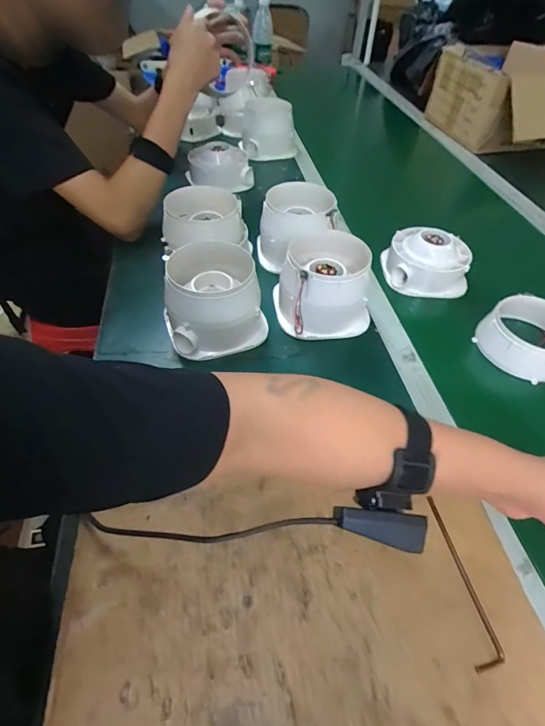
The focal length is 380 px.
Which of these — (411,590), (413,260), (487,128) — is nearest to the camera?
(411,590)

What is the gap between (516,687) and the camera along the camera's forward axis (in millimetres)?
289

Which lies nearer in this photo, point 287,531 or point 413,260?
point 287,531

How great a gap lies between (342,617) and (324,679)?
4.5 centimetres

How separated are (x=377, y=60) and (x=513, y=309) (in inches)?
60.99

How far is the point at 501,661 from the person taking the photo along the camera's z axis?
298 millimetres

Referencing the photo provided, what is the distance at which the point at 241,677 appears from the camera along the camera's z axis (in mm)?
290

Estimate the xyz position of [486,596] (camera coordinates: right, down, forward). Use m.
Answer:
(0.183, 0.200, 0.322)

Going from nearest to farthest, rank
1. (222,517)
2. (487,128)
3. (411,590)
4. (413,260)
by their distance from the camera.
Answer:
(411,590) < (222,517) < (413,260) < (487,128)

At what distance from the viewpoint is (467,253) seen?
24.83 inches

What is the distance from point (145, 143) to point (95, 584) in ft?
2.13

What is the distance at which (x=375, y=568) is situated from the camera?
340 mm

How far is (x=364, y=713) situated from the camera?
0.28 meters

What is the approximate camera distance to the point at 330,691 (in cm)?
28.7

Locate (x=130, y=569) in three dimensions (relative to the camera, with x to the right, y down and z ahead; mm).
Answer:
(-125, 182, 332)

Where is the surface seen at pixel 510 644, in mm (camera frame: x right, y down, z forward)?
(193, 228, 305)

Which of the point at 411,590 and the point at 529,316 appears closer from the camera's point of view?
the point at 411,590

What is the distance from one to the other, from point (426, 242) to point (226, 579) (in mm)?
553

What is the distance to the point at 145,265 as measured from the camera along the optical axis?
0.62m

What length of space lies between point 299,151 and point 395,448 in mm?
901

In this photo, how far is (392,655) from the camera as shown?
0.992ft

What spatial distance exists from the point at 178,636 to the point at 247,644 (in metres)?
0.06
